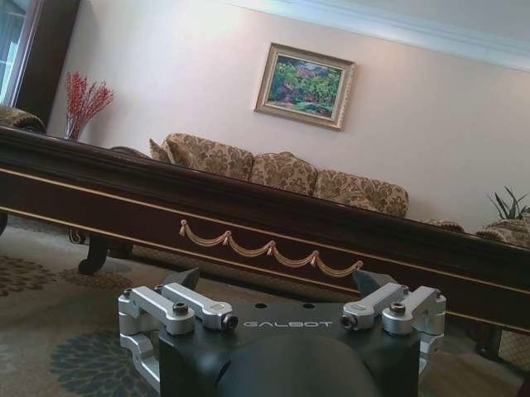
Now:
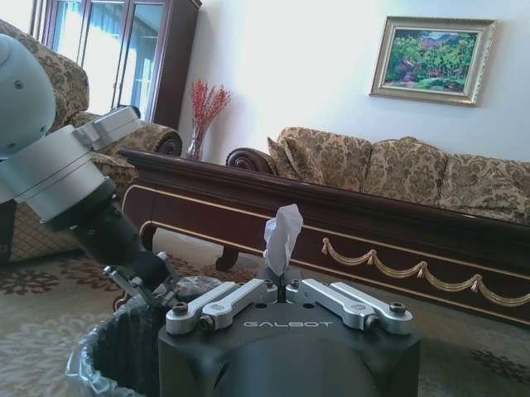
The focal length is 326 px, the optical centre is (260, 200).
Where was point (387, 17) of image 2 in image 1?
[271, 43]
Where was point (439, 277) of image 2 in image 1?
[285, 254]
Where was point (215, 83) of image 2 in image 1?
[97, 80]
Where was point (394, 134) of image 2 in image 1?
[274, 148]
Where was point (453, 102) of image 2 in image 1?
[323, 125]
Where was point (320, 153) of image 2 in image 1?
[204, 160]
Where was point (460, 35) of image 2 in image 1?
[329, 69]
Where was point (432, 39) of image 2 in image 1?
[308, 69]
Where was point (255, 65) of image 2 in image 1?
[143, 68]
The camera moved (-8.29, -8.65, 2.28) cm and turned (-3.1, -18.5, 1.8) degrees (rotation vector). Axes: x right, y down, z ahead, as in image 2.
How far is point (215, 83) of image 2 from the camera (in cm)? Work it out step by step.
Same point in image 1: (97, 80)
Lens distortion: small
Without the rotation = (97, 80) rotated by (3.1, 18.5, -1.8) degrees = (208, 76)
Disparity in x = 208 - 215 = -7 px, too small to triangulate
Depth by eye ~ 318.1 cm
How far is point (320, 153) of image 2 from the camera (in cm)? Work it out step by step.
Same point in image 1: (204, 160)
Lens distortion: small
Without the rotation = (204, 160) rotated by (3.1, 18.5, -1.8) degrees = (309, 142)
Disparity in x = 309 - 320 = -11 px
Pixels from centre = 309 - 260 = 49 px
Depth = (focal length * move right - pixels from centre * move ahead) / disparity = (326 * (-8.29) - 49 * 2.28) / (-11) = (-2702.54 - 111.72) / (-11) = -2814.26 / (-11) = 255.8 cm
